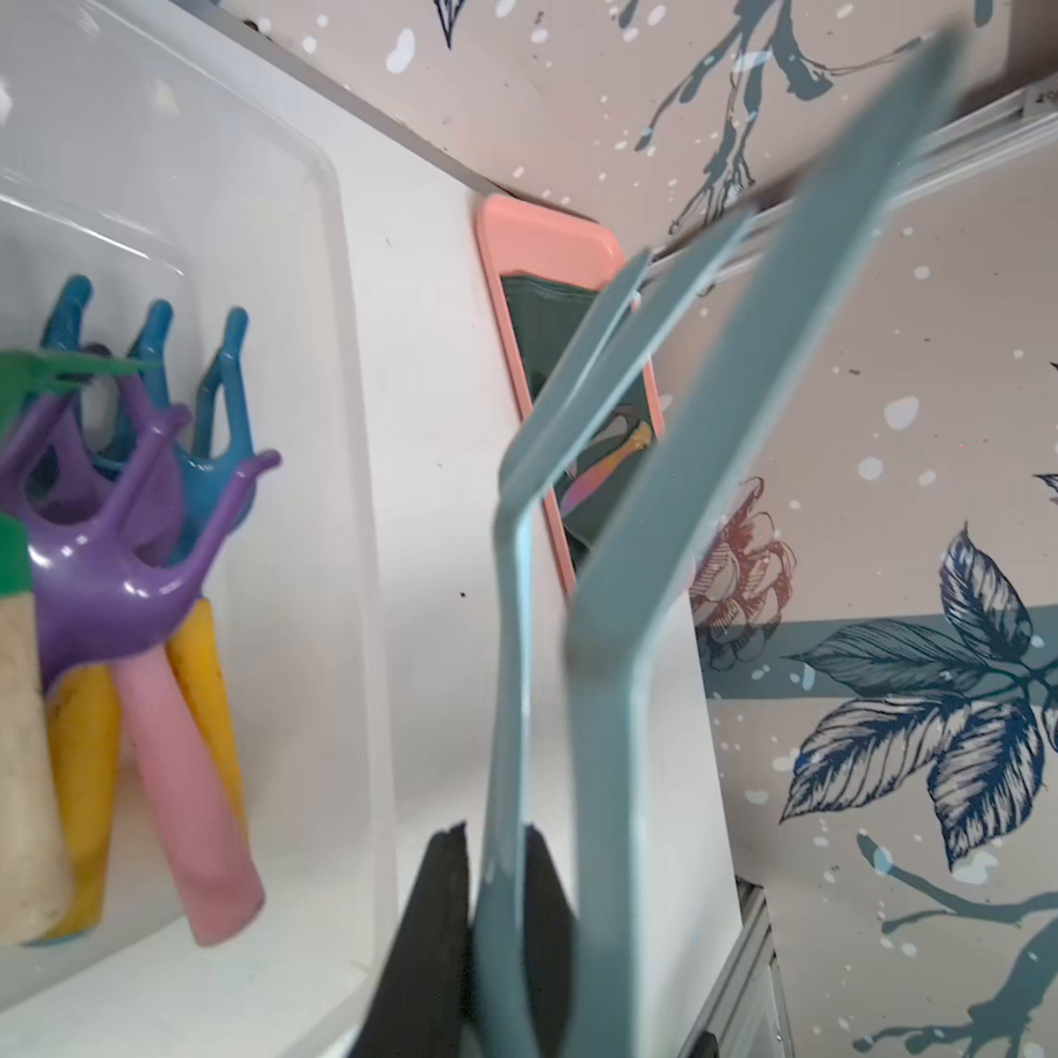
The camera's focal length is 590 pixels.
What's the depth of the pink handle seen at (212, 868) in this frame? ~8.0 inches.
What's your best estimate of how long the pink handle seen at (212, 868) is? ~3.8 inches.
